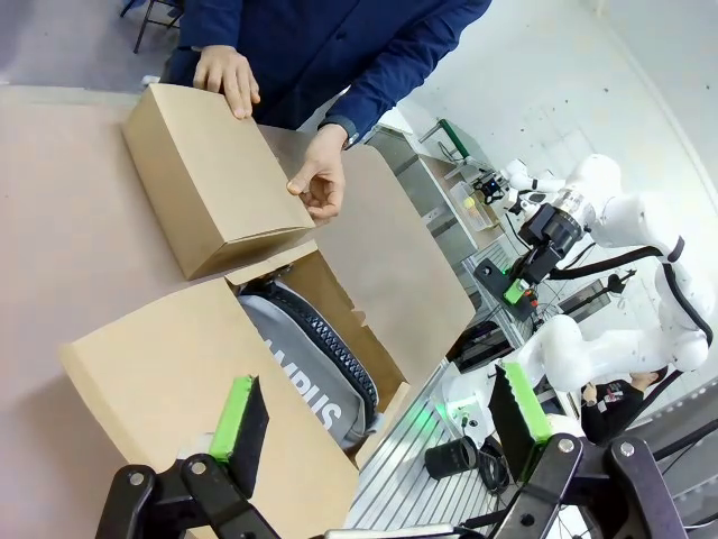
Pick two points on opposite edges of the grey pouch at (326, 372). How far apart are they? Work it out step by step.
Physical size ≈ 20.3 cm
Opposite edges: (260, 279), (369, 433)
Size in the image = √((369 − 260)² + (433 − 279)²) = 189 px
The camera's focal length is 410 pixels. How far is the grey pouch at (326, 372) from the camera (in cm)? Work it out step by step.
Depth = focal length × physical size ÷ size in the image = 410 × 20.3 ÷ 189 = 44.0 cm
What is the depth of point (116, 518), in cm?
6.8
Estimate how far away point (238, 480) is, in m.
0.096
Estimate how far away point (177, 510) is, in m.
0.081
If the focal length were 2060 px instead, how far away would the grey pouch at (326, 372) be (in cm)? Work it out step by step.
Depth = focal length × physical size ÷ size in the image = 2060 × 20.3 ÷ 189 = 221.3 cm
